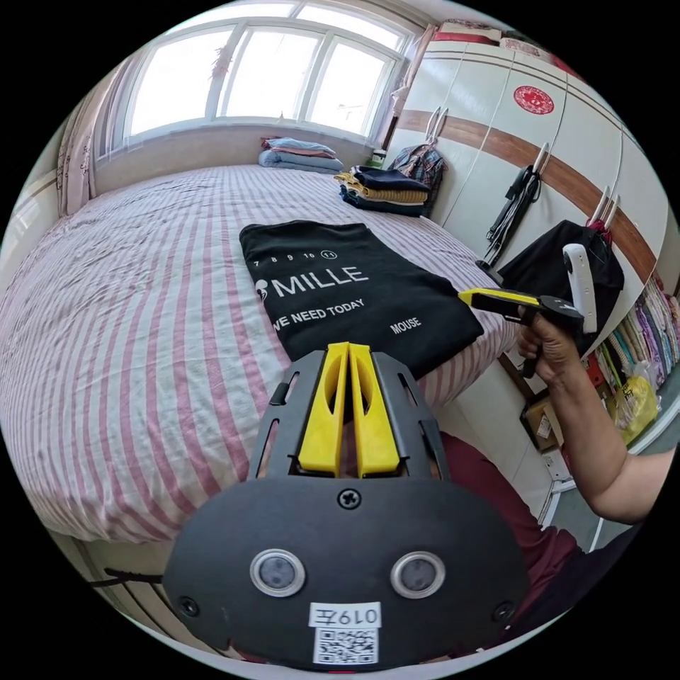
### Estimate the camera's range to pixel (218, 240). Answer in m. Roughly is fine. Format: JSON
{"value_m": 0.33}

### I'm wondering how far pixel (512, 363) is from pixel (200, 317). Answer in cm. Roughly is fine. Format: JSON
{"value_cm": 184}

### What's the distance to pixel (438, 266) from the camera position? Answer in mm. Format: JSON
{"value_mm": 474}

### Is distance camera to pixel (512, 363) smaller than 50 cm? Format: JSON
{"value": false}

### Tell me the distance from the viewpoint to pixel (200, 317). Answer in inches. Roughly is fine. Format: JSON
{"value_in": 8}

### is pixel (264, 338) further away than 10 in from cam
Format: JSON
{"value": false}

